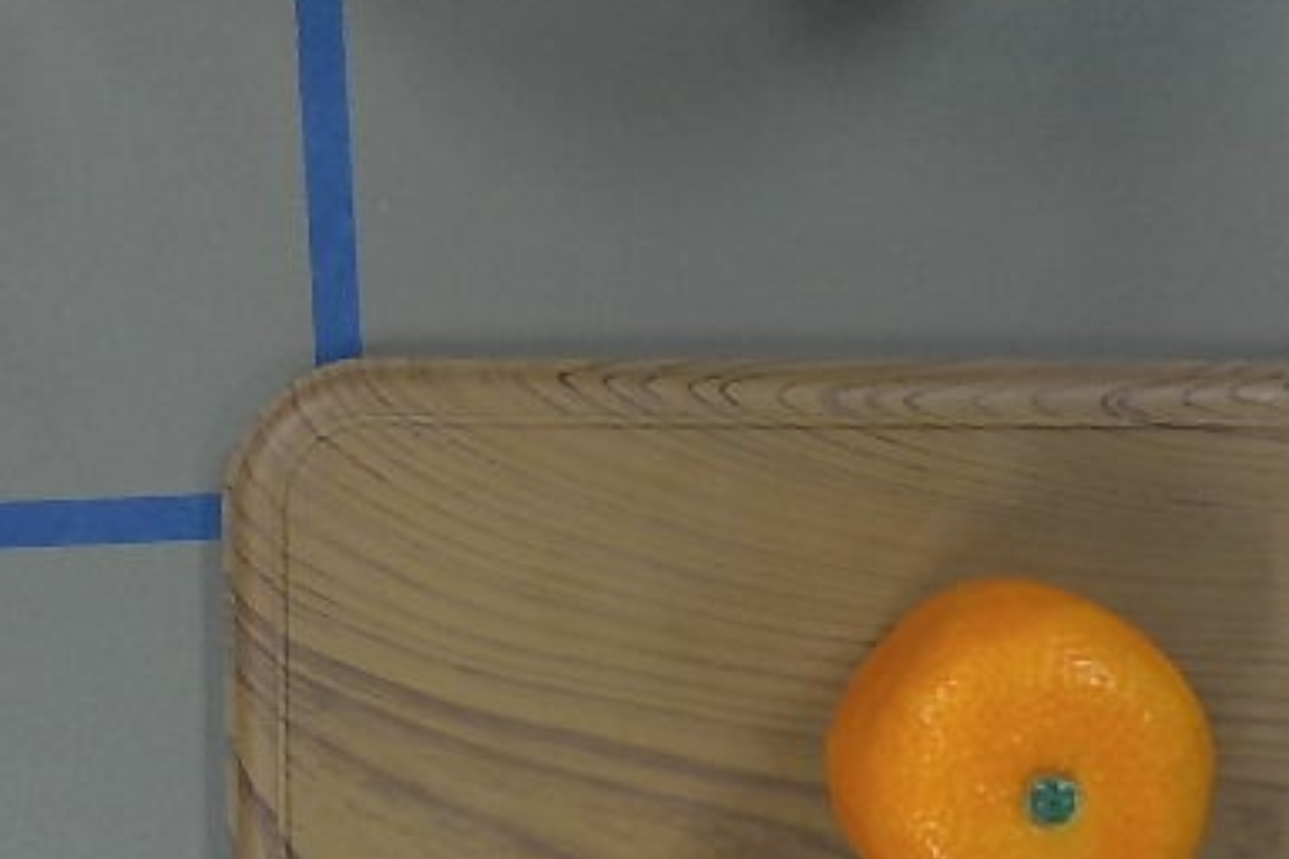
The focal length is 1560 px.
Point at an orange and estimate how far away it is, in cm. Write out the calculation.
Pixel: (1018, 743)
Opposite edges: (844, 699), (1199, 841)
Apparent size = √((1199 - 844)² + (841 - 699)²) = 382 px
Physical size ≈ 7.1 cm
Distance = focal length × physical size / apparent size = 1560 × 7.1 / 382 = 29.0 cm
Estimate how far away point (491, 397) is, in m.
0.327
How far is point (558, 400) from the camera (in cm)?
32.7
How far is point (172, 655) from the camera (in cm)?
34.1
